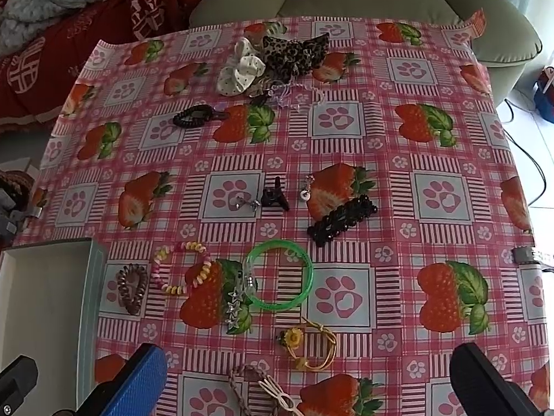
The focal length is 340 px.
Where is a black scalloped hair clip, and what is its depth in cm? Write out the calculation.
Location: (356, 210)
Endpoints: (311, 239), (370, 201)
Size in the image = √((370 - 311)² + (239 - 201)²) = 70 px
Physical size ≈ 8.2 cm
Distance from the camera = focal length · physical size / size in the image = 340 · 8.2 / 70 = 39.8 cm
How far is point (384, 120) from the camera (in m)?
0.430
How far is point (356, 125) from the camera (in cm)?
42.9
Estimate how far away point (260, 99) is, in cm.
45.7
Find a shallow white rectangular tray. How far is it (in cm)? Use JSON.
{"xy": [47, 286], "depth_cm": 36.2}
